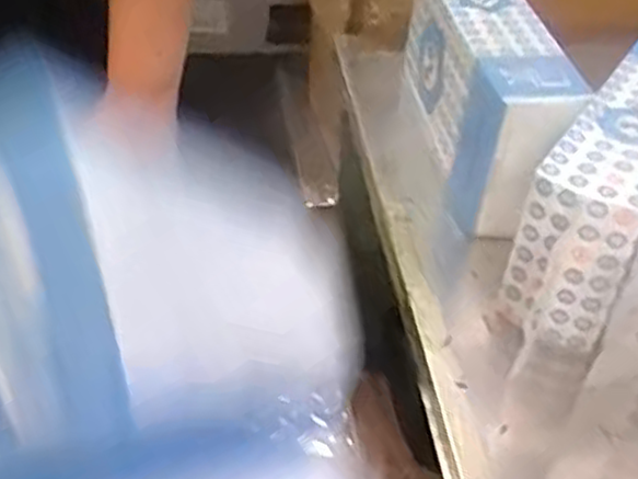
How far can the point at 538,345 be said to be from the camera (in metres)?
0.742

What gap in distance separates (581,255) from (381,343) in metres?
0.823

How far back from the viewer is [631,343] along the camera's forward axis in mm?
668

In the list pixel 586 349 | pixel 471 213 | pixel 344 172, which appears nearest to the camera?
pixel 586 349

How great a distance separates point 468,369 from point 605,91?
10.81 inches

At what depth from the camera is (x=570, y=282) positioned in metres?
0.681

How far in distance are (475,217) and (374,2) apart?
409mm

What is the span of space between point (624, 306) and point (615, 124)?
0.518 ft

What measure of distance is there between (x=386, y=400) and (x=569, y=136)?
2.637ft

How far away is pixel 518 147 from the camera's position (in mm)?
763

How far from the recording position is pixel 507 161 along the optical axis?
2.537 ft

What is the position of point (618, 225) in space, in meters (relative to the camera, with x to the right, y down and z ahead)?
(0.225, -0.010, 0.637)

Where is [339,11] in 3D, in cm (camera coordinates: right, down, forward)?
(2.9, -33.1, 122.4)

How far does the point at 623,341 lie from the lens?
66.6 centimetres

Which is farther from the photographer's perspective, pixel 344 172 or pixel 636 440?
pixel 344 172

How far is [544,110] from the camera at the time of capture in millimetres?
738

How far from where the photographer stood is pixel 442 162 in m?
0.904

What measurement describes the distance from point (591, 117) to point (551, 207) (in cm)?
11.0

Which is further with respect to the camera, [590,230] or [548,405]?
[548,405]

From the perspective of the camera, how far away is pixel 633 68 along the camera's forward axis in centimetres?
78.7

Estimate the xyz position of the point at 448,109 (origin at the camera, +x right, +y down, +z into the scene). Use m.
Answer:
(0.133, -0.135, 0.875)

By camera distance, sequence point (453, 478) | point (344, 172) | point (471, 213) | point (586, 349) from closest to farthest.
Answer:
point (453, 478) → point (586, 349) → point (471, 213) → point (344, 172)

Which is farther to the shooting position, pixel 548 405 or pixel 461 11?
pixel 461 11
